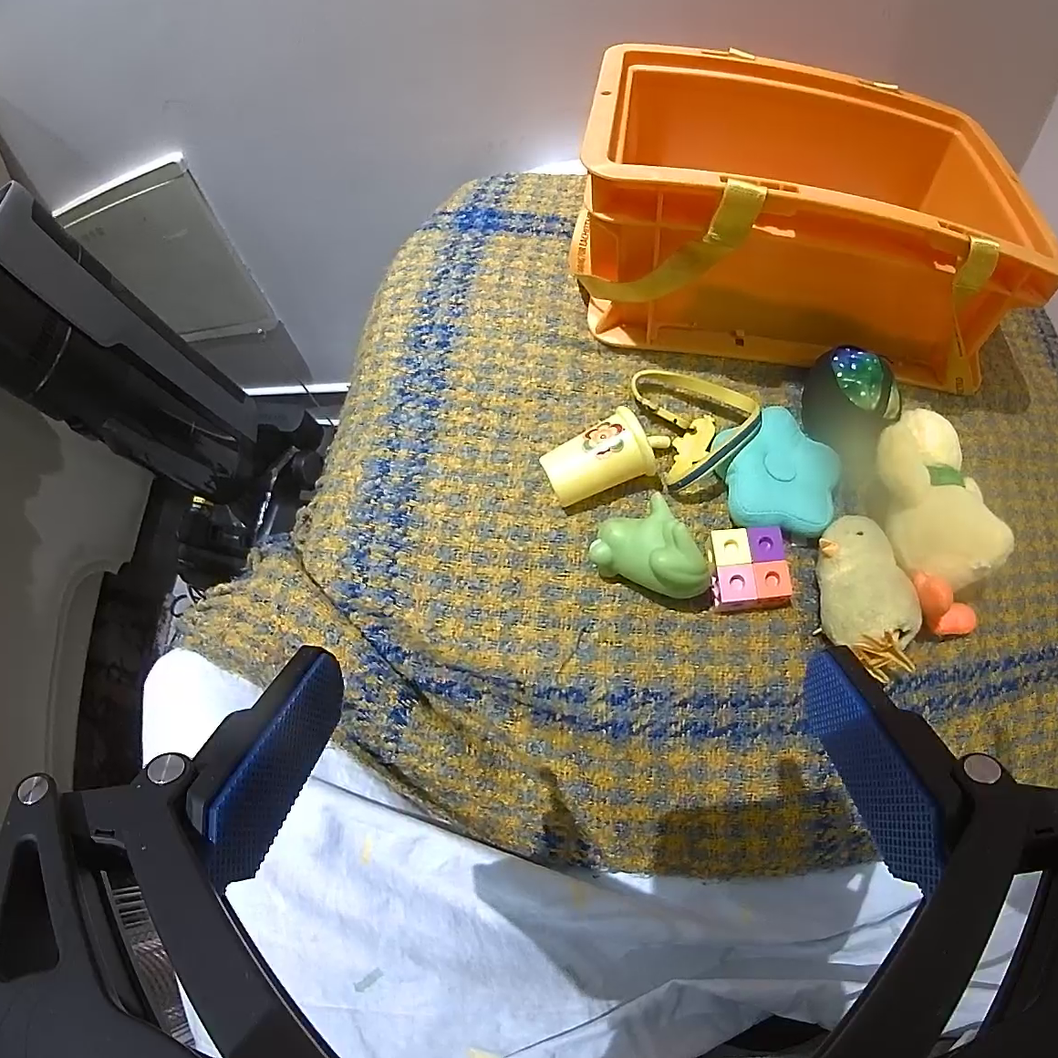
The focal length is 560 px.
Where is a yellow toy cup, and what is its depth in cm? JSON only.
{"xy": [594, 458], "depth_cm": 27.1}
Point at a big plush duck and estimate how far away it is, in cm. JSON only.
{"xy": [940, 503], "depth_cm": 23.5}
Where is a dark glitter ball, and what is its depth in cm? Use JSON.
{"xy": [854, 389], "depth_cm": 26.1}
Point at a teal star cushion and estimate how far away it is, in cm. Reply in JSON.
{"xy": [781, 471], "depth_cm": 26.4}
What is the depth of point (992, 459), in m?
0.283
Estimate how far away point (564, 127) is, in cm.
42.7
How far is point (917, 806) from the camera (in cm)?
6.3
